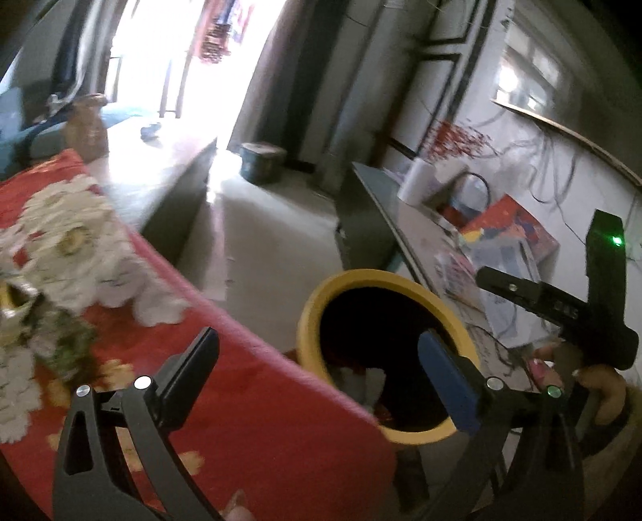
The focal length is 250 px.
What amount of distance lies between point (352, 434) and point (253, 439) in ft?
0.20

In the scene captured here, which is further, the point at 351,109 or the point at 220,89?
the point at 220,89

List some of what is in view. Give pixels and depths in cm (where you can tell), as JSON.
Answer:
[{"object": "crumpled wrappers", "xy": [36, 325]}, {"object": "red floral blanket", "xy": [241, 405], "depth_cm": 12.7}]

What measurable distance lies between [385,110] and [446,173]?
822mm

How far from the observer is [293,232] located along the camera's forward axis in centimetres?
131.2

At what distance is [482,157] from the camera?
0.75m

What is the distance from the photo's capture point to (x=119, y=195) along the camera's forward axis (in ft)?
1.50

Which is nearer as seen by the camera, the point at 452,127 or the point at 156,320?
the point at 156,320

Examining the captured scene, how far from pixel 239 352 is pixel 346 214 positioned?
106.7 cm

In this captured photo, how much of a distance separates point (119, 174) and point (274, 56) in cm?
140.9

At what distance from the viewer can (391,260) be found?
2.447 feet

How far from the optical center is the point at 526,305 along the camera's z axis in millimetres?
122

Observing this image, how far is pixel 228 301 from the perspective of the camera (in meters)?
0.86

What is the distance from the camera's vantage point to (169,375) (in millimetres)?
67

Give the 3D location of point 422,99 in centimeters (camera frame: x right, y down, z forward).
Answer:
(65.9, -105.3, 122.6)

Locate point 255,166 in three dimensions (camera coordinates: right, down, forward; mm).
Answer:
(-432, -647, 1533)

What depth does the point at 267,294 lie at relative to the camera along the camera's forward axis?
3.092ft

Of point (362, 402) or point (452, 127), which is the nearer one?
point (362, 402)
